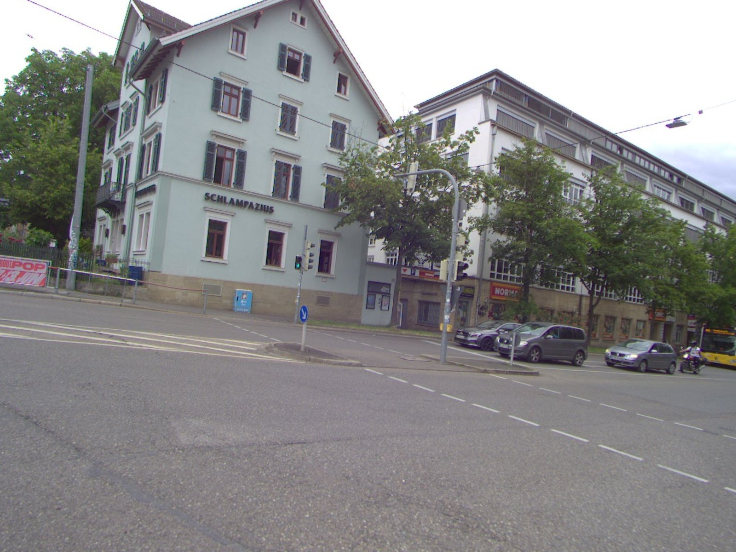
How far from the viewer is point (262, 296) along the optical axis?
23332 millimetres

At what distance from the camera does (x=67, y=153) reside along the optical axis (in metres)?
33.8

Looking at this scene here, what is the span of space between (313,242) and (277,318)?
4.73 m

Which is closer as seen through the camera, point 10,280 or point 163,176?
point 10,280

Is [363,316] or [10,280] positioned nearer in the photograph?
[10,280]

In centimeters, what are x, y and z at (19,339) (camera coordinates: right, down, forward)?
(-590, 104, 760)

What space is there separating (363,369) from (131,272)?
15.4 meters

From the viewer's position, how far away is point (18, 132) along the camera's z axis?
118ft

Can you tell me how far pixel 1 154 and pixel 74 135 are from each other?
6.20 m

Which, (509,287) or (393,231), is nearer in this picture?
(393,231)

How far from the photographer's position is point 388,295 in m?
28.0

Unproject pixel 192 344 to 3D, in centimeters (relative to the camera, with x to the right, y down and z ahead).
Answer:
(-393, 147, 1005)

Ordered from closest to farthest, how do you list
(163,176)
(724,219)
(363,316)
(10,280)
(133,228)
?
(10,280)
(163,176)
(133,228)
(363,316)
(724,219)

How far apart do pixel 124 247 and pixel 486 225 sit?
2147 centimetres

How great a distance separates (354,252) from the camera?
26533mm

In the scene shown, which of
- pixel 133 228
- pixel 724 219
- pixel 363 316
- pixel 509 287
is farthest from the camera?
pixel 724 219

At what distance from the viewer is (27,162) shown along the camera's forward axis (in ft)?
110

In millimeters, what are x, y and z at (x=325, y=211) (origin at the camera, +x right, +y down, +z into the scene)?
(-2374, -3415, 25337)

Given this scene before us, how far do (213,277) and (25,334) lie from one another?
1377 centimetres

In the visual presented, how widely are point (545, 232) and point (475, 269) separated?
6.40 m

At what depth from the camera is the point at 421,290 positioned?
34095 millimetres

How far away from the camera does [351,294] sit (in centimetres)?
2645

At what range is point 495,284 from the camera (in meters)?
33.2
